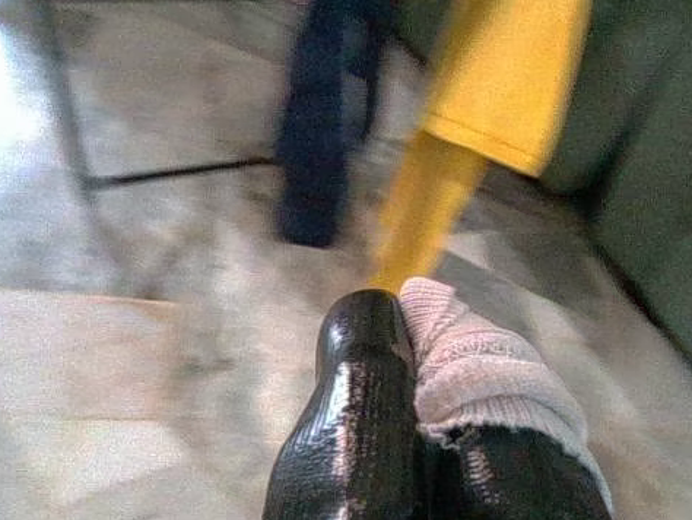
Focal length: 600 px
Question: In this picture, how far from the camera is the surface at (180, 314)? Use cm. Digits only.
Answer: 89.6

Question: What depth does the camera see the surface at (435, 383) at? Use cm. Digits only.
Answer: 6.7

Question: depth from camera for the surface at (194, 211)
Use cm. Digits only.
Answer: 104.2

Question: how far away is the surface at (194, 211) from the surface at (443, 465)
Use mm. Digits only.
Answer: 1024

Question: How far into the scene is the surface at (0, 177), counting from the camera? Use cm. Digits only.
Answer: 101.4

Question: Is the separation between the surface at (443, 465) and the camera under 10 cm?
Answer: Yes

